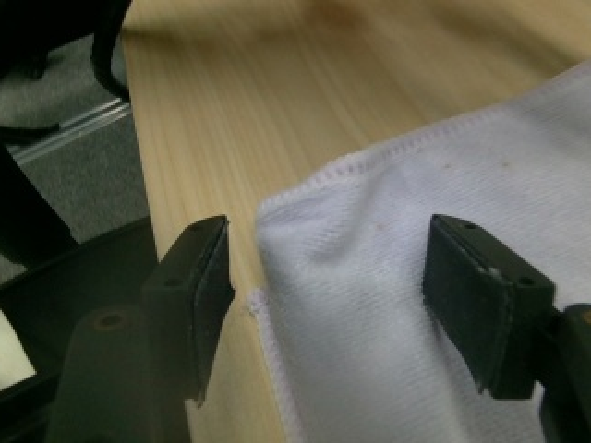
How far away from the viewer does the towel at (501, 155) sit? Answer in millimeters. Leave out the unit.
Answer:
132
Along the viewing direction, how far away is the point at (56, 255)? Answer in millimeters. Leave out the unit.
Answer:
377
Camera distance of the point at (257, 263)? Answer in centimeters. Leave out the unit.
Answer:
13.5
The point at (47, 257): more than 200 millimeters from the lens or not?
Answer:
yes
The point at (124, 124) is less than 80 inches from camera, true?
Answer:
yes
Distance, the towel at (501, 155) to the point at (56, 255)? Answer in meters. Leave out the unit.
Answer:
0.387
